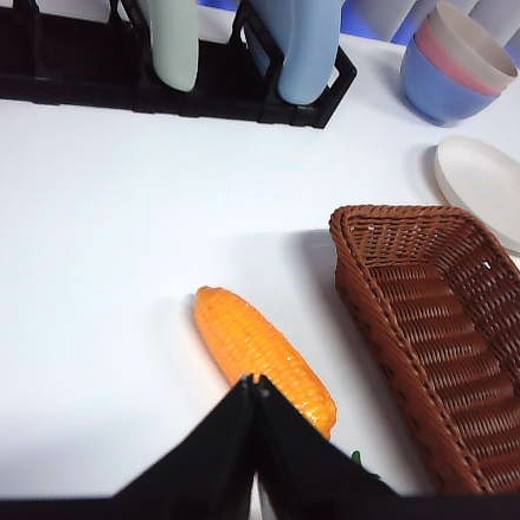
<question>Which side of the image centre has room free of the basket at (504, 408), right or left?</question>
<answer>left</answer>
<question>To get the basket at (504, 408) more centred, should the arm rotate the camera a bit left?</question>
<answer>no</answer>
